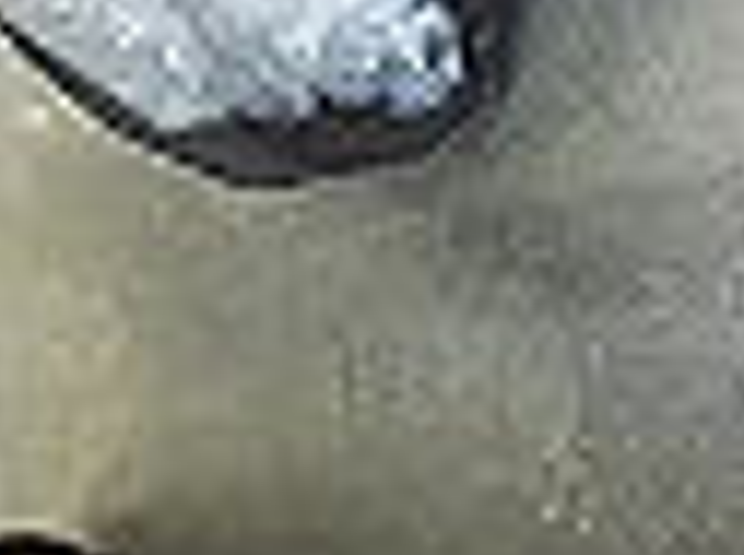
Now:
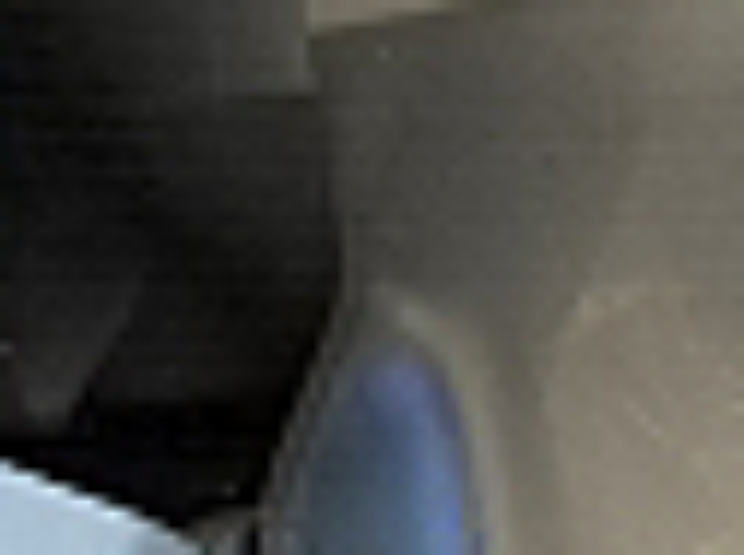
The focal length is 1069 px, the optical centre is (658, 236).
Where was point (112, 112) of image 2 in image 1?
out of view
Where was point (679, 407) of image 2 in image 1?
out of view
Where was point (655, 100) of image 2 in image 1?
out of view
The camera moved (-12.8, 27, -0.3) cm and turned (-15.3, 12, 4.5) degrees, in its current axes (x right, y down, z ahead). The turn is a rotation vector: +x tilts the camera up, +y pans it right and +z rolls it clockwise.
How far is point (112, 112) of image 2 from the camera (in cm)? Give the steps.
In image 1: out of view, so can't triangulate
Depth ≈ 36.5 cm
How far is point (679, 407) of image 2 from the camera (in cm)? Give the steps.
In image 1: out of view, so can't triangulate
Depth ≈ 25.5 cm
